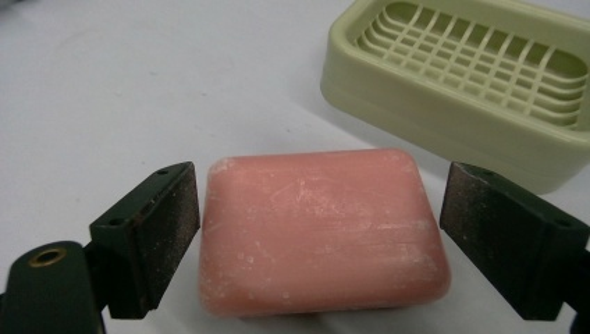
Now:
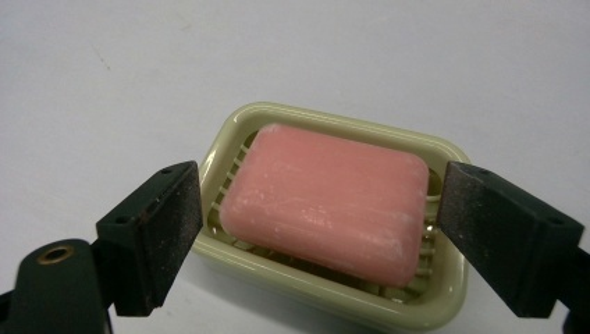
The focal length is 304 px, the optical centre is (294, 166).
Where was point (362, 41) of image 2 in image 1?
out of view
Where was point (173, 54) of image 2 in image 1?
out of view
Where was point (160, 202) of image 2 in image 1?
on the gripper
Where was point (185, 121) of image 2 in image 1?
[312, 0]
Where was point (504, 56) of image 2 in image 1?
out of view
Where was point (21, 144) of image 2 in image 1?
out of view
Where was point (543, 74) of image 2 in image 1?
out of view
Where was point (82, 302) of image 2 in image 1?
on the gripper
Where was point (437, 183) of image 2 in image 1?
[578, 70]
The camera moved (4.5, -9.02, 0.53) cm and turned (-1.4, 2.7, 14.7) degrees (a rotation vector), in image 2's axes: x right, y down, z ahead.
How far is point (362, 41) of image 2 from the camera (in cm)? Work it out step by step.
In image 1: out of view, so can't triangulate
Depth ~ 22.6 cm
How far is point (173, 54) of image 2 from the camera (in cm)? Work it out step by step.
In image 1: out of view, so can't triangulate
Depth ~ 24.0 cm
